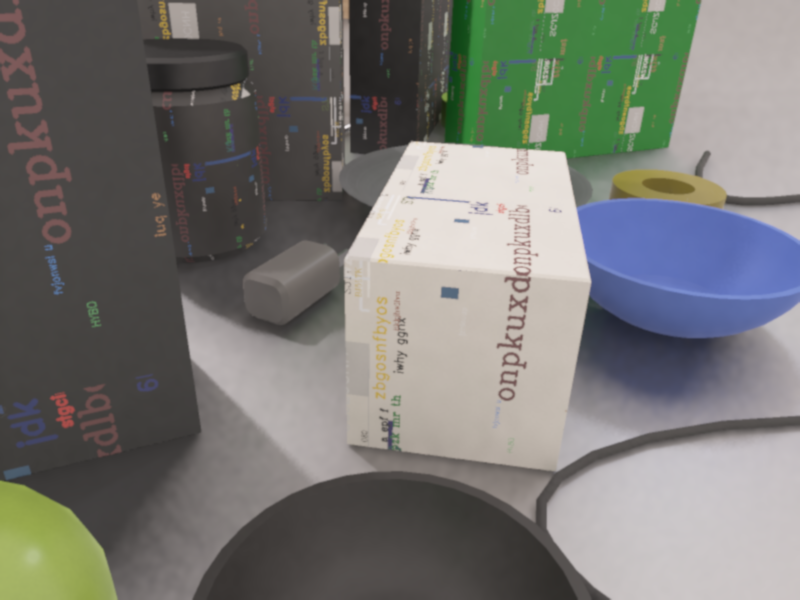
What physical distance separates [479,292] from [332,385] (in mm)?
88

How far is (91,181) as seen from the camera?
17.5cm

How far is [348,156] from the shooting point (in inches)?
20.40

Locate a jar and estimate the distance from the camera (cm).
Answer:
(207, 145), 31.3 cm

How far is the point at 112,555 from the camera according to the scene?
0.594 ft

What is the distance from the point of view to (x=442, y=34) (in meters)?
0.580

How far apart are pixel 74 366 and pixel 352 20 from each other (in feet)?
1.196

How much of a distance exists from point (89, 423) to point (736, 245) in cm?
29.6

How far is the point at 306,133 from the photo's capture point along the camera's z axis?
407mm

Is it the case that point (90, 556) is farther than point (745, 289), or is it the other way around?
point (745, 289)

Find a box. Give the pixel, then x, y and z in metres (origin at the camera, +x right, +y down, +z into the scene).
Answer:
[466, 307], at (0.019, 0.002, 0.190)

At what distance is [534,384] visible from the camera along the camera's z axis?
7.84 inches

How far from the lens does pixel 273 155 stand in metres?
0.412

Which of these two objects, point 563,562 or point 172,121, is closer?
point 563,562

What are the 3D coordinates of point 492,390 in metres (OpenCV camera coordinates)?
(0.028, 0.028, 0.203)

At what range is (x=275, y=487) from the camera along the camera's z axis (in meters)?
0.205

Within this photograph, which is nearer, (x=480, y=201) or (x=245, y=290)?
(x=480, y=201)

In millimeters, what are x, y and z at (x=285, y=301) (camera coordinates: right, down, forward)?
(-49, 1, 281)

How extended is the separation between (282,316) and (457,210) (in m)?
0.100
